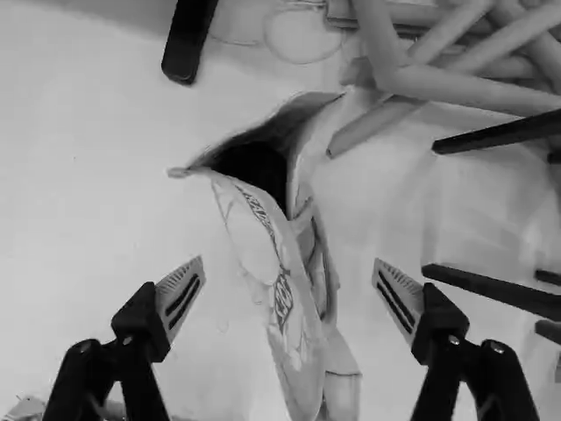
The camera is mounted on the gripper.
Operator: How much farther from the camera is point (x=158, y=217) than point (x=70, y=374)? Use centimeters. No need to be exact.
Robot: 40 cm, approximately.
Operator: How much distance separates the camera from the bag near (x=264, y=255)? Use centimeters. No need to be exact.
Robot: It's about 37 cm away.
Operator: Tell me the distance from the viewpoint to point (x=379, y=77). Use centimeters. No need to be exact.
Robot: Its depth is about 42 cm.
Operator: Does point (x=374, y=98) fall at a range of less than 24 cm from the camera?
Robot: No
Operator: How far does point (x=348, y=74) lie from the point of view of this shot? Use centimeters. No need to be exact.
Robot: I'd estimate 52 cm.
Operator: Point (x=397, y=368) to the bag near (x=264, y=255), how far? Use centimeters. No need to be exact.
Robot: The distance is about 58 cm.
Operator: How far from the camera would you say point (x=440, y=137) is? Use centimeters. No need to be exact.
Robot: 59 cm.
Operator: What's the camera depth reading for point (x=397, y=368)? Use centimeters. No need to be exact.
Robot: Looks like 61 cm.
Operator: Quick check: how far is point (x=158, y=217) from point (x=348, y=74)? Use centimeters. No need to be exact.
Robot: They're about 58 cm apart.
